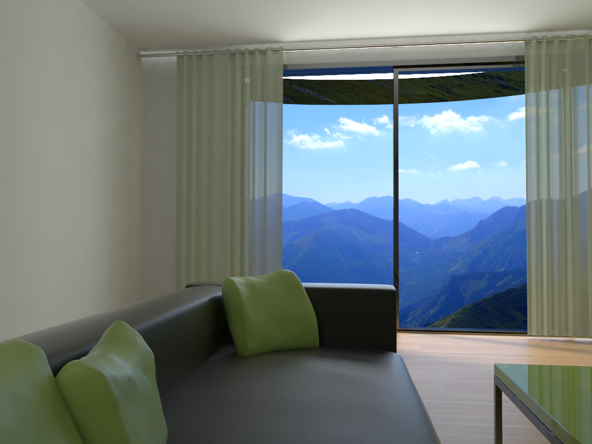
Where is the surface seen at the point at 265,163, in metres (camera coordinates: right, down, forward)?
(-0.28, -0.54, 4.68)

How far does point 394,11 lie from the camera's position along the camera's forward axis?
4030mm

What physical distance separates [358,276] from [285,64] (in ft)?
22.0

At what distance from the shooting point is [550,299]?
4.38 metres

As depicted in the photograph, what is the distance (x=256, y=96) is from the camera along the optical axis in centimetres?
471

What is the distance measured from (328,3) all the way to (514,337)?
316 centimetres

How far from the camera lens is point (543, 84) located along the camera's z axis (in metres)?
4.42

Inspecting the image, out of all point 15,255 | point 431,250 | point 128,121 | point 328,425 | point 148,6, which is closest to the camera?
point 328,425

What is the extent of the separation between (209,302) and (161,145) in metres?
3.24

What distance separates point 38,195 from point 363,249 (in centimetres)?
812

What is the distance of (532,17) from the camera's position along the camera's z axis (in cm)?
413

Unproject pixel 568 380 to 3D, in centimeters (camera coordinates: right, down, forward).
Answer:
(98, 57, 183)

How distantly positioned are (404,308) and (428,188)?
254 centimetres

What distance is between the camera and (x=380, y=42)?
15.3ft

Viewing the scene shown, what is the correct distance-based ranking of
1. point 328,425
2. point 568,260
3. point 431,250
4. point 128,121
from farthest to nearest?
point 431,250 → point 128,121 → point 568,260 → point 328,425

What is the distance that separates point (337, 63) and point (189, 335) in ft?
11.8

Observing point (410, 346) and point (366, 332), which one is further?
point (410, 346)

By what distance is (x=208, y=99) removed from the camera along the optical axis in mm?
4790

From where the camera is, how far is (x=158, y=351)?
1502 millimetres

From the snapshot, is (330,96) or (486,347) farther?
(330,96)

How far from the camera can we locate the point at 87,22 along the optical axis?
13.0 ft

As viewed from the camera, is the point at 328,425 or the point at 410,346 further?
the point at 410,346

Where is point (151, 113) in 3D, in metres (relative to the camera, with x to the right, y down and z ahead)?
(-1.40, -1.05, 4.97)
